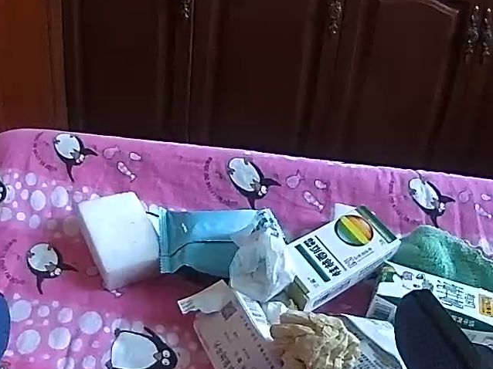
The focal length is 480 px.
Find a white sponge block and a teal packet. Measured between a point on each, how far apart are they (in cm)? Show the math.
White sponge block: pixel (120, 235), depth ≈ 40.9 cm
Teal packet: pixel (198, 239), depth ≈ 39.2 cm
Gap in the image plane ≈ 6.7 cm
Depth gap = 40.9 − 39.2 = 1.7 cm
Total distance = √(gap in the image plane² + depth gap²) = √(6.7² + 1.7²) = 6.9 cm
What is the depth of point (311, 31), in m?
1.23
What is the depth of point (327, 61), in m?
1.27
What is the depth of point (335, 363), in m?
0.25
